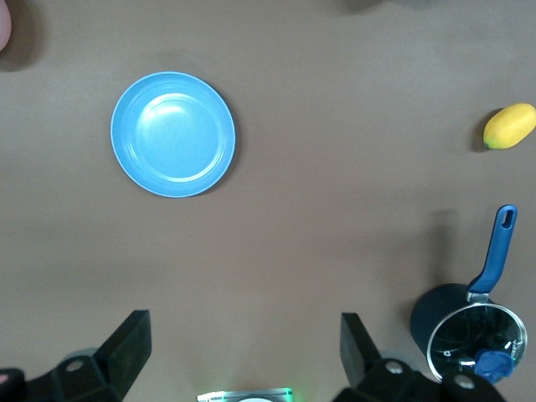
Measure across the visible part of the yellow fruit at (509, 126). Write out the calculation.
Actual span ~ 5.6 cm
Opposite edges: (499, 112), (520, 141)
Span in the image = sqrt((520 - 499)**2 + (141 - 112)**2) = 36 px
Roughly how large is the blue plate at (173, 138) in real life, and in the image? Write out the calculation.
Actual span ~ 20.1 cm
Opposite edges: (172, 72), (172, 197)
Span in the image = 197 - 72 = 125 px
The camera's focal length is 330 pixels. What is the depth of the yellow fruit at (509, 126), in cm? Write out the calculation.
Distance from the camera = focal length * actual span / span in the image = 330 * 5.6 / 36 = 51.3 cm
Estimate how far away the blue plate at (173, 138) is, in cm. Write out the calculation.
Distance from the camera = focal length * actual span / span in the image = 330 * 20.1 / 125 = 53.1 cm
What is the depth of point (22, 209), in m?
0.565
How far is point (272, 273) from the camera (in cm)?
60.2
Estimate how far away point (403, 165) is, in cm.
56.2
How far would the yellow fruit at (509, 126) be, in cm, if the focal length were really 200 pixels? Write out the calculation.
Distance from the camera = focal length * actual span / span in the image = 200 * 5.6 / 36 = 31.1 cm
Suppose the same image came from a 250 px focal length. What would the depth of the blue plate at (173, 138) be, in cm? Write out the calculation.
Distance from the camera = focal length * actual span / span in the image = 250 * 20.1 / 125 = 40.2 cm
